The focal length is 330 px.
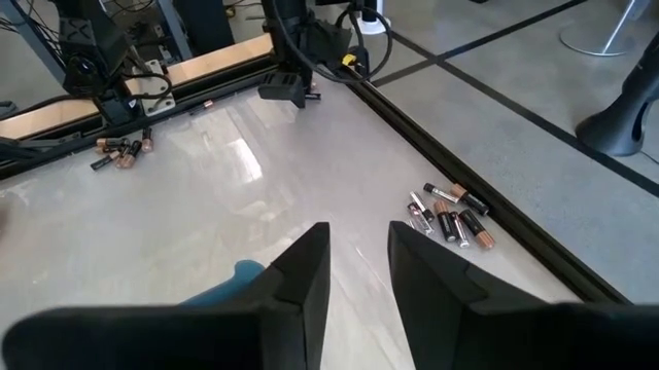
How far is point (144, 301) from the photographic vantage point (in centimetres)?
36.0

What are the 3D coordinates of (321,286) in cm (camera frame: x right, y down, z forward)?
(-0.1, 2.4, 7.7)

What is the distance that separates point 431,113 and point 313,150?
159.7cm

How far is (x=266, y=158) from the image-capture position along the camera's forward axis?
490 millimetres

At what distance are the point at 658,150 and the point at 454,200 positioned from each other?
1798mm

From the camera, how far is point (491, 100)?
195.3 cm

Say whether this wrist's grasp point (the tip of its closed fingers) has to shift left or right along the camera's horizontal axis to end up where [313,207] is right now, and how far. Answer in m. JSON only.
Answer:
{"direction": "left", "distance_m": 0.028}

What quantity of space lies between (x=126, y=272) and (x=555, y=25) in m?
3.18

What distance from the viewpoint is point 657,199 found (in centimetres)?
136.6

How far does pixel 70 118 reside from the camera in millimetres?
591

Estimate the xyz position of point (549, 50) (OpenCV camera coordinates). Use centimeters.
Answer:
(152.1, -91.8, 227.8)

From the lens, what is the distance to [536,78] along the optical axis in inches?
81.20

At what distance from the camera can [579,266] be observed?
32.5 centimetres

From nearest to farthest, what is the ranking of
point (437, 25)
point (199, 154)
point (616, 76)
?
point (199, 154), point (616, 76), point (437, 25)

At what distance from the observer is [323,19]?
484 mm

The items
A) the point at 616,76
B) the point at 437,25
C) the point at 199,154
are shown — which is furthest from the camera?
the point at 437,25

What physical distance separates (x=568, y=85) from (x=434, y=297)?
2.45 metres

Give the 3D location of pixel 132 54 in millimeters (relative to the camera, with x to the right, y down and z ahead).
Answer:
(-374, -248, 636)

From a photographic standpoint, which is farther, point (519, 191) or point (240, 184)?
point (519, 191)

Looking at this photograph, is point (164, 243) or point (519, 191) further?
point (519, 191)

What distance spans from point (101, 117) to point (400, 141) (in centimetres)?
50.2

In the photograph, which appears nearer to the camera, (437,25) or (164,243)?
(164,243)

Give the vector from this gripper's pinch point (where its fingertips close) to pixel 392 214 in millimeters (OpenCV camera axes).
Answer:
(68, 17, 294)

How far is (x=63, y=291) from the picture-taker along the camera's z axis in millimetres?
379

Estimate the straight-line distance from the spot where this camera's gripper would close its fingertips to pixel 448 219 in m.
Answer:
0.30

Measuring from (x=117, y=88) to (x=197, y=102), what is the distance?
0.12 m

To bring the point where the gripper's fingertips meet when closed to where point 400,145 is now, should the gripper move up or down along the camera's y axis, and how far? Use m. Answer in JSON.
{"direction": "up", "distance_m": 0.075}
